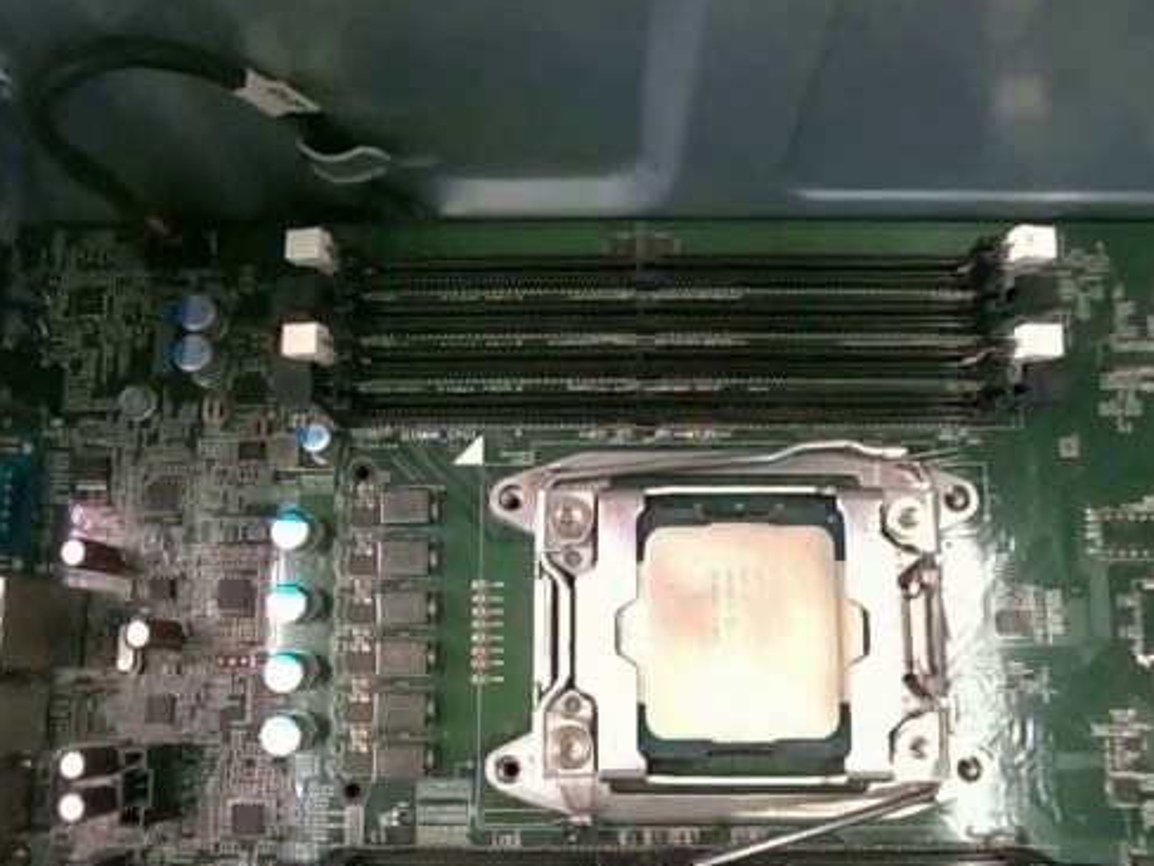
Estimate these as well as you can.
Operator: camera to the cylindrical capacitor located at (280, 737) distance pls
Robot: The depth is 0.185 meters.
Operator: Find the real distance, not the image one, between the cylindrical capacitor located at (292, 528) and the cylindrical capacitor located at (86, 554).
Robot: My estimate is 0.041 meters.
